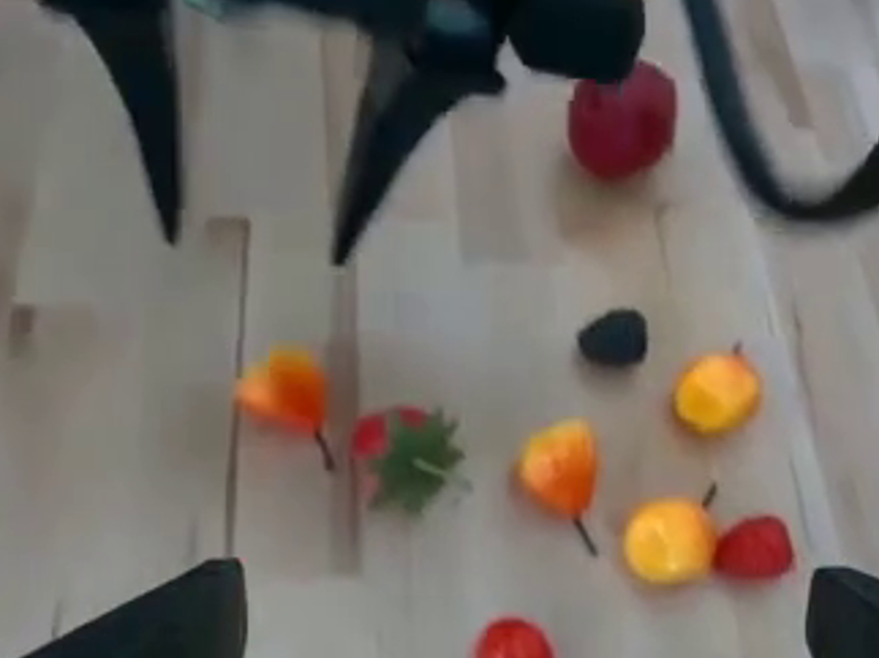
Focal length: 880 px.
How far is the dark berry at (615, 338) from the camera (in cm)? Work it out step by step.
Physical size ≈ 2.7 cm
Edges: (575, 338), (646, 338)
Size in the image = 646 - 575 = 71 px
Distance from the camera = focal length · physical size / size in the image = 880 · 2.7 / 71 = 33.5 cm
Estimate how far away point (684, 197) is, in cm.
39.3
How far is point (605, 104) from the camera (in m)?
0.36
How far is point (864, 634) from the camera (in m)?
0.10
